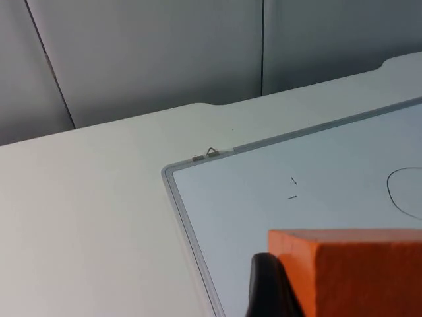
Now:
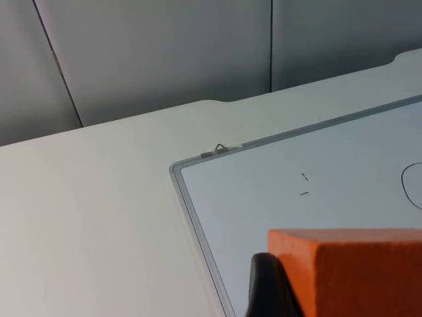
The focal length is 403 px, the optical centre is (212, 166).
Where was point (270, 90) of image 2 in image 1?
[261, 93]
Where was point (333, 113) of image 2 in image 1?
[322, 118]
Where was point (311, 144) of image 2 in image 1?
[300, 149]
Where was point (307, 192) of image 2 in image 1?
[295, 196]
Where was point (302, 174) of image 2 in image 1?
[292, 178]
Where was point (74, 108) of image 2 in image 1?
[66, 110]
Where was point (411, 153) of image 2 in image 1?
[396, 158]
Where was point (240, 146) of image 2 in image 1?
[231, 150]
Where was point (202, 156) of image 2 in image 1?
[194, 160]
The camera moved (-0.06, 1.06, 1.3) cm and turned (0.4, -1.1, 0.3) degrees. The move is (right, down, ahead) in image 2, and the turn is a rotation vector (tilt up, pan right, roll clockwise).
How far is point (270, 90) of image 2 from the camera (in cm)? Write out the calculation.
Match in image 1: (261, 93)
Lens distortion: small
Corrected for the turn = (261, 93) rotated by (-0.4, 1.1, -0.3) degrees = (268, 95)
Disparity in y = 95 − 90 = 5 px, too small to triangulate
Depth ≈ 87.7 cm
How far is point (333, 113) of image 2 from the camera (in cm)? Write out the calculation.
Match in image 1: (322, 118)
Lens distortion: small
Corrected for the turn = (322, 118) rotated by (-0.4, 1.1, -0.3) degrees = (330, 120)
Disparity in y = 120 − 113 = 7 px, too small to triangulate
Depth ≈ 71.9 cm
